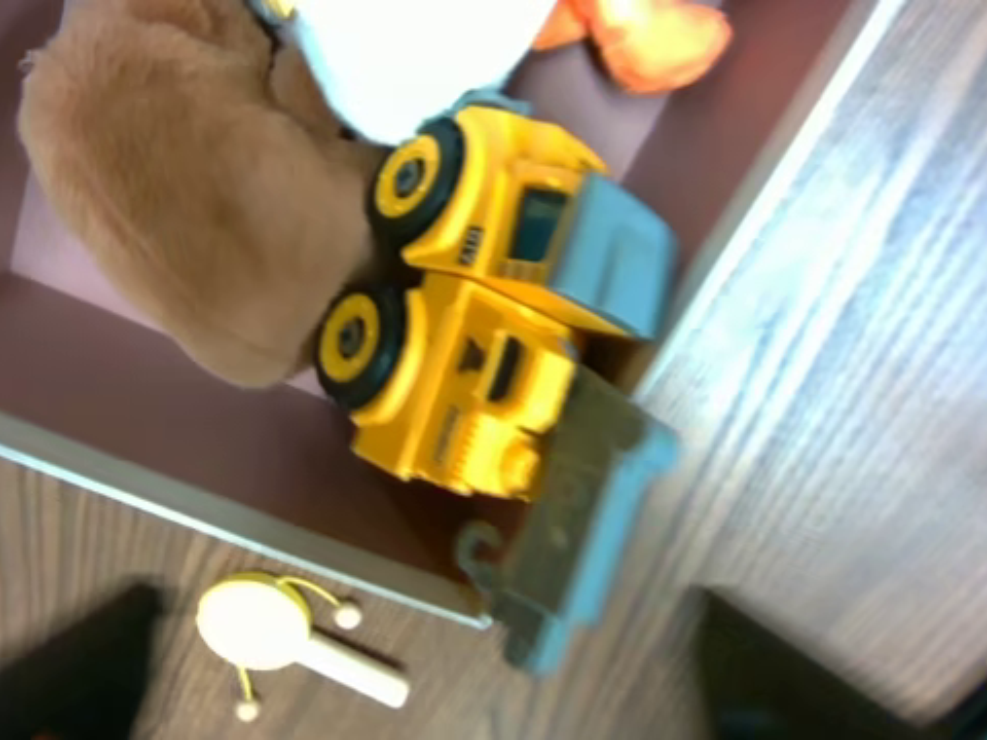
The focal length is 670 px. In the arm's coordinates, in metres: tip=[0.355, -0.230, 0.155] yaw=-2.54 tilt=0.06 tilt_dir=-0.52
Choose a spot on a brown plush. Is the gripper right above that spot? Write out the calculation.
Brown plush: pixel (204, 177)
Where the gripper would land: (431, 418)
Gap right in the image ~ -0.055 m
Gap up in the image ~ 0.047 m
Image right, in the arm's axes = (cos(yaw), sin(yaw)) = (cos(-2.54), sin(-2.54)) = (-0.824, -0.566)
Image up, in the arm's axes = (-sin(yaw), cos(yaw)) = (0.566, -0.824)
Move = gap right * image right + gap up * image up = -0.055 * (-0.824, -0.566) + 0.047 * (0.566, -0.824) = (0.072, -0.008) m
New position = tip + move = (0.355, -0.230) + (0.072, -0.008) = (0.427, -0.238) m
Distance to move = sqrt(0.072**2 + (-0.008)**2) = 0.072 m
Lined up (within 0.02 m)? 0.072 >= 0.02, so no
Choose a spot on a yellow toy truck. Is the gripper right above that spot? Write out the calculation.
Yellow toy truck: pixel (533, 247)
Where the gripper would land: (431, 418)
Gap right in the image ~ 0.021 m
Gap up in the image ~ 0.036 m
Image right, in the arm's axes = (cos(yaw), sin(yaw)) = (cos(-2.54), sin(-2.54)) = (-0.824, -0.566)
Image up, in the arm's axes = (-sin(yaw), cos(yaw)) = (0.566, -0.824)
Move = gap right * image right + gap up * image up = 0.021 * (-0.824, -0.566) + 0.036 * (0.566, -0.824) = (0.003, -0.042) m
New position = tip + move = (0.355, -0.230) + (0.003, -0.042) = (0.358, -0.272) m
Distance to move = sqrt(0.003**2 + (-0.042)**2) = 0.042 m
Lined up (within 0.02 m)? 0.042 >= 0.02, so no
